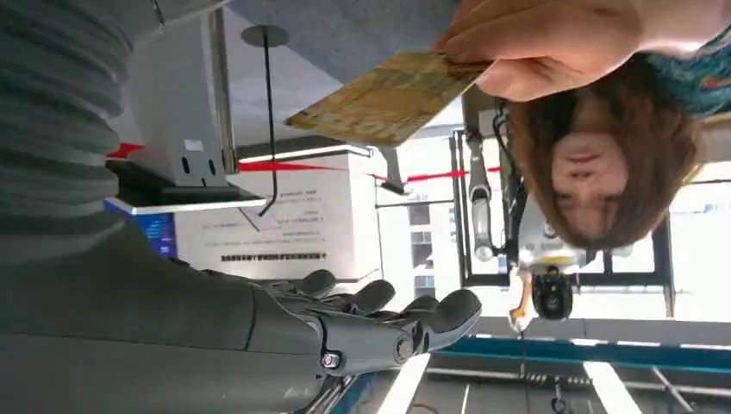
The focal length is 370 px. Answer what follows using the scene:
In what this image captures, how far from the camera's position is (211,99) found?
114.4 centimetres

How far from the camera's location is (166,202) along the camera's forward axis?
37.28 inches
